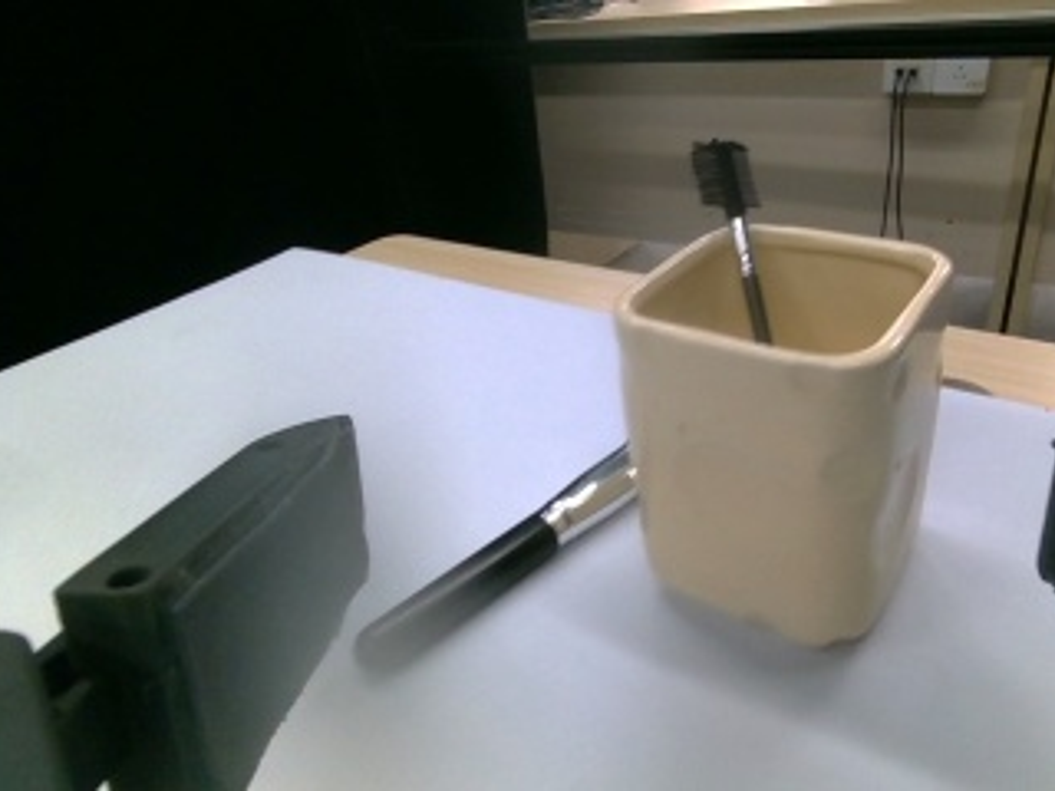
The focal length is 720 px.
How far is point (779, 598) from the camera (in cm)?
21.7
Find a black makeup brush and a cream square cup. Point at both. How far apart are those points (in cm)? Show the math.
Black makeup brush: at (506, 555), depth ≈ 26.0 cm
Cream square cup: at (779, 443), depth ≈ 18.4 cm
Gap across the image ≈ 9.6 cm
Depth gap = 26.0 − 18.4 = 7.6 cm
Total distance = √(gap across the image² + depth gap²) = √(9.6² + 7.6²) = 12.2 cm
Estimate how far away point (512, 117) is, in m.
1.33
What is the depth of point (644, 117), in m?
1.57
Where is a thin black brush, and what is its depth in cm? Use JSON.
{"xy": [736, 222], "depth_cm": 24.2}
